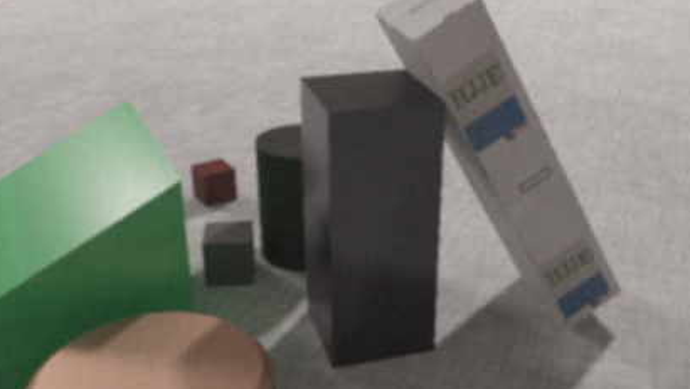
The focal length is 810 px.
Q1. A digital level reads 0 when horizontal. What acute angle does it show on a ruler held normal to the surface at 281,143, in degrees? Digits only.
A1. 90

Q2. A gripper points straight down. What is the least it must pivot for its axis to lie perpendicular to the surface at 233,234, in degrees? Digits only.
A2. 1

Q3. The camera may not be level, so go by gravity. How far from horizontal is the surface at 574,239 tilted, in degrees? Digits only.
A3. 90

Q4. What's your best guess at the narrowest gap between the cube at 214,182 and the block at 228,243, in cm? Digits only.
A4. 6.8

